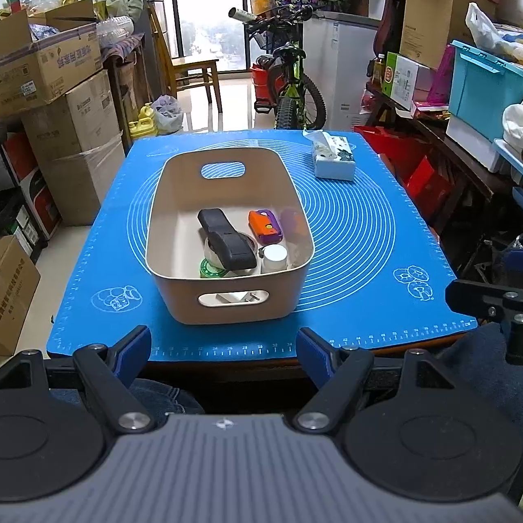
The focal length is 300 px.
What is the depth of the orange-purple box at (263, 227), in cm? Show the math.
Physical size ≈ 5.0 cm
Edge pixels: (252, 233), (277, 221)
Size in pixels = √((277 - 252)² + (233 - 221)²) = 28 px
Depth = focal length × physical size / size in pixels = 300 × 5.0 / 28 = 53.6 cm
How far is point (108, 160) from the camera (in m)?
1.248
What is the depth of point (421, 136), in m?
1.127
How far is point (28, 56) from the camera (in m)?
0.656
